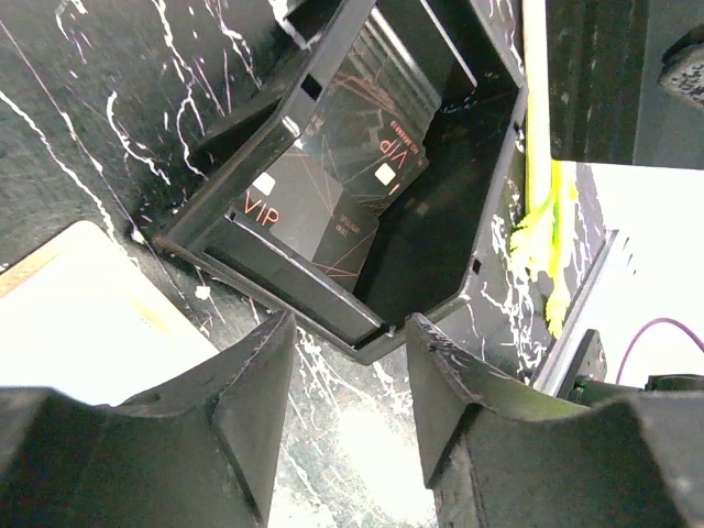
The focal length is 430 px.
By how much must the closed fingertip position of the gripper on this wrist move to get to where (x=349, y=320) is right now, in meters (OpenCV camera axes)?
(0.000, 0.005, 0.051)

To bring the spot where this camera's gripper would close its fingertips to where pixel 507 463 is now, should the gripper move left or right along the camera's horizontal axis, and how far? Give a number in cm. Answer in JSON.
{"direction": "right", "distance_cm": 2.2}

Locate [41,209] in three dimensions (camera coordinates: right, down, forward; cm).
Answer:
(-11.2, -2.1, 15.2)

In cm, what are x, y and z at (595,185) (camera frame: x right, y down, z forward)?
(31.4, -10.8, 55.3)

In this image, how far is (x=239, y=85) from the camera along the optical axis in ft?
0.68

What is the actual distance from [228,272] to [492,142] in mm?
156

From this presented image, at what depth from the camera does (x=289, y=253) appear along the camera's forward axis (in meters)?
0.17

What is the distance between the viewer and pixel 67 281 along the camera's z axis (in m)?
0.16

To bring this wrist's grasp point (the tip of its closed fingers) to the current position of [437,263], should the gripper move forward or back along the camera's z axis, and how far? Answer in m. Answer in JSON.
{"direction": "forward", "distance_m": 0.062}

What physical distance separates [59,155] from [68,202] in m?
0.02

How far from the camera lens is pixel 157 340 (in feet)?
0.58

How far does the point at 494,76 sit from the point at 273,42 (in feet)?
0.40

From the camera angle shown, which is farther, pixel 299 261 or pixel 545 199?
pixel 545 199

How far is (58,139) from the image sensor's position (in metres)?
0.16

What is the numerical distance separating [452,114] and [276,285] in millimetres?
166

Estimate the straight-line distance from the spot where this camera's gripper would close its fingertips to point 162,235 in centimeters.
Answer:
7.3

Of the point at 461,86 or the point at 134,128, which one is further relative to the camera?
the point at 461,86

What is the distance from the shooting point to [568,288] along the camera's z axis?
48.0 cm

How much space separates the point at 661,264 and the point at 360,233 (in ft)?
2.08

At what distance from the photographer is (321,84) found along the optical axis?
141 mm

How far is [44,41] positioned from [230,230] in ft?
0.32

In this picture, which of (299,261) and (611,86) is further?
(299,261)

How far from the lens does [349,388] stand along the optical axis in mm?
251

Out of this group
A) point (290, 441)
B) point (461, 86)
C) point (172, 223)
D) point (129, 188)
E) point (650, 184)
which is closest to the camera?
point (172, 223)

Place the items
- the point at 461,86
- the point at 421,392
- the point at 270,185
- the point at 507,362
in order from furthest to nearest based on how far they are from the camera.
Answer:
the point at 507,362 > the point at 461,86 > the point at 270,185 > the point at 421,392

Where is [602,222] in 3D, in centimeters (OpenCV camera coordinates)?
(33.0, -6.0, 56.4)

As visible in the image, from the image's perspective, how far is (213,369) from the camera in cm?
9.2
